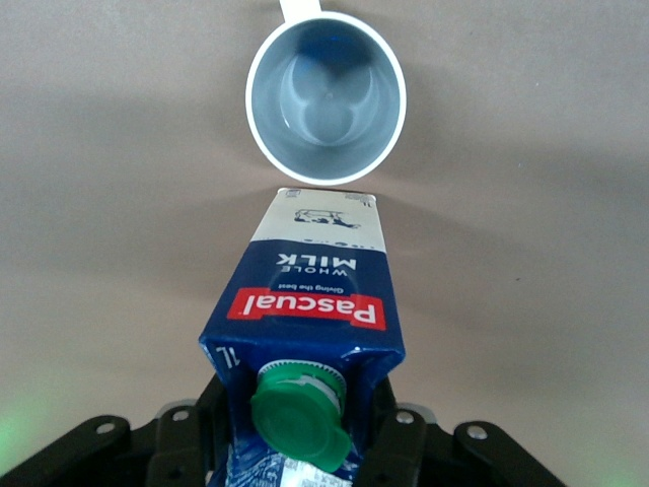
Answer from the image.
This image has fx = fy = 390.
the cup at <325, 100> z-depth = 28.5cm.
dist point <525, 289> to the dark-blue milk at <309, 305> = 27.7cm.
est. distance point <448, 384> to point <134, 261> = 32.0cm.
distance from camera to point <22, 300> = 36.9cm.
